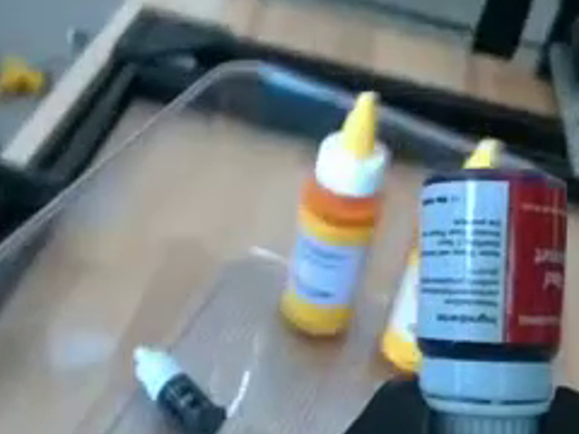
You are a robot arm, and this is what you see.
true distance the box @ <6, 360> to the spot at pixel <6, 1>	218.7 centimeters
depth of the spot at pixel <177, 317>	36.6 centimeters
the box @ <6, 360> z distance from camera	33.4 centimeters
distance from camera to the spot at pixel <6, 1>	232.6 centimeters
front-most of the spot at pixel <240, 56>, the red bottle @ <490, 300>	The red bottle @ <490, 300>
